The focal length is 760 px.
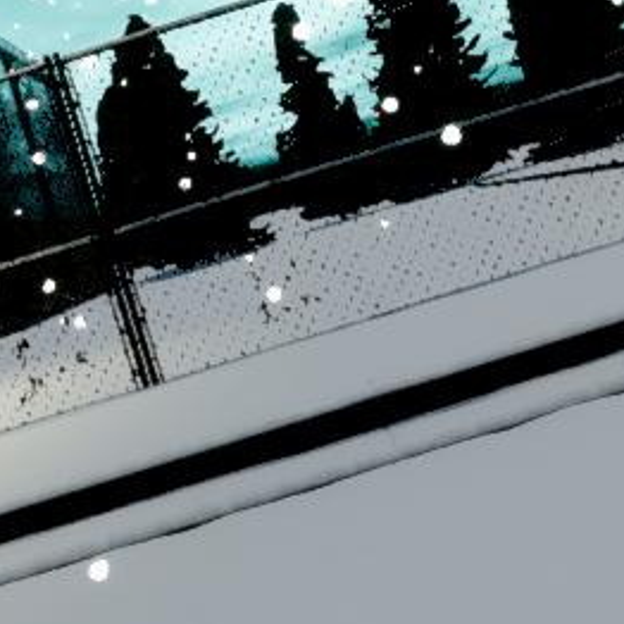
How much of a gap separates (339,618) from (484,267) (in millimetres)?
5335

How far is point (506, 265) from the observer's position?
7.34m

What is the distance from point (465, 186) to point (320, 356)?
29.4 metres

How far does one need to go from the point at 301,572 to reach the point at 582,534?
3.49 ft

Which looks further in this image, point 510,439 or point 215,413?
point 215,413

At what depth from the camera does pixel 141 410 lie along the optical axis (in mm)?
5787

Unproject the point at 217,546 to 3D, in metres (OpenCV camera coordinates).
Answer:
(-0.43, 1.03, 3.62)

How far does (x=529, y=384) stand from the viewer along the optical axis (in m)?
4.31

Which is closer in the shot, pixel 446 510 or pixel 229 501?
pixel 446 510

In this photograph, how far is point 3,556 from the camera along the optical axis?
415cm

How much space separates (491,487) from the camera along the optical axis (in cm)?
337

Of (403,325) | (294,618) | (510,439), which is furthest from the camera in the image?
(403,325)

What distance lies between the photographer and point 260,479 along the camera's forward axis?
4.09m

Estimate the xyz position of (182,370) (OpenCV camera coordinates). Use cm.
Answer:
(-119, 49, 706)

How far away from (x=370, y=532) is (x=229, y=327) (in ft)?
19.7

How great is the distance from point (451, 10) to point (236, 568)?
3556 centimetres

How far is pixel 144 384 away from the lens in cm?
673

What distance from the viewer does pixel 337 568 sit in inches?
123

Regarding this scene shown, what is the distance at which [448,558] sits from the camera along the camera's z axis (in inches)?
115

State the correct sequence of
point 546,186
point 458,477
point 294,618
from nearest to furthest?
1. point 294,618
2. point 458,477
3. point 546,186

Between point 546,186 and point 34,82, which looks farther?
point 34,82

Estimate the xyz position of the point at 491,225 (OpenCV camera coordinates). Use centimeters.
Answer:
(312, -158, 1333)

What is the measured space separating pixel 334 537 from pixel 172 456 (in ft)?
4.19
